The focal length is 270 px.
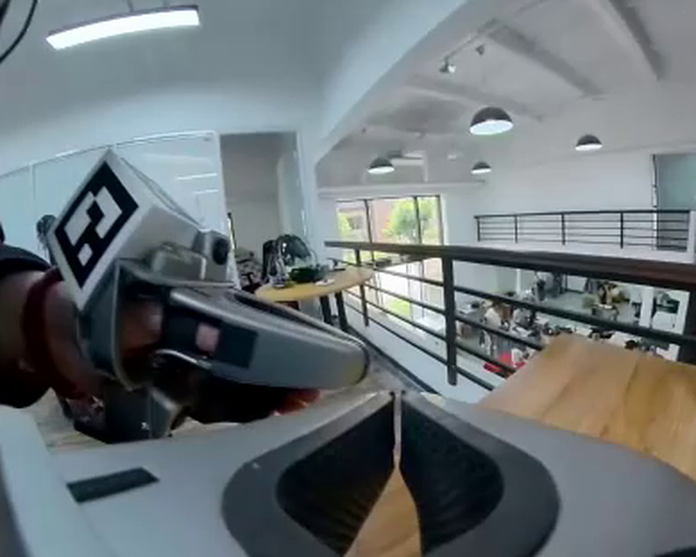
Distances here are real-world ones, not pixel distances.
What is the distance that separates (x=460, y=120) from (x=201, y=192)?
5127 mm

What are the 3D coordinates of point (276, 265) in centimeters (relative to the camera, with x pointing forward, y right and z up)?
(219.1, -57.7, 9.9)

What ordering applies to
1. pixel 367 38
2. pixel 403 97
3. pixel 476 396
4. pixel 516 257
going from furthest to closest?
1. pixel 403 97
2. pixel 367 38
3. pixel 476 396
4. pixel 516 257

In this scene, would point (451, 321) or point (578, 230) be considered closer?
point (451, 321)

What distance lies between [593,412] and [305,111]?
3.290 meters

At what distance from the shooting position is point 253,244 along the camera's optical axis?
5294 mm

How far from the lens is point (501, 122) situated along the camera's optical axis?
2.232 m

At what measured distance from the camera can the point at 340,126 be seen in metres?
2.244

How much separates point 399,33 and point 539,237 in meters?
5.786

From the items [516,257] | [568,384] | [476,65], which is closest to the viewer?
[568,384]

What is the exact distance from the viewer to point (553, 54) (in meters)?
2.530

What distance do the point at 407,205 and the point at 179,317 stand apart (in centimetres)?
680.0

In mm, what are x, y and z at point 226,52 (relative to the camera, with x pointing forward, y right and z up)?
(2262, -1357, 2283)

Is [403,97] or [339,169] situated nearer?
[403,97]

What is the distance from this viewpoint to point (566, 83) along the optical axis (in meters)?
2.910

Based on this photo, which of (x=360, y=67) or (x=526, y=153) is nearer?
(x=360, y=67)

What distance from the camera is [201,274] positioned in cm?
15.0

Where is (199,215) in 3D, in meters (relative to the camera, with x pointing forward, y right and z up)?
(2.638, -1.526, 0.619)

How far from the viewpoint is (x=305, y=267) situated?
215.9cm

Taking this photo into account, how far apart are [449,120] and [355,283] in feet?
16.517

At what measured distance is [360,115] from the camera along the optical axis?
79.73 inches

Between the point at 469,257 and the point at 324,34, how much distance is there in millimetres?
2680

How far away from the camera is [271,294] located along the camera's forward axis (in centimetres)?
191.9
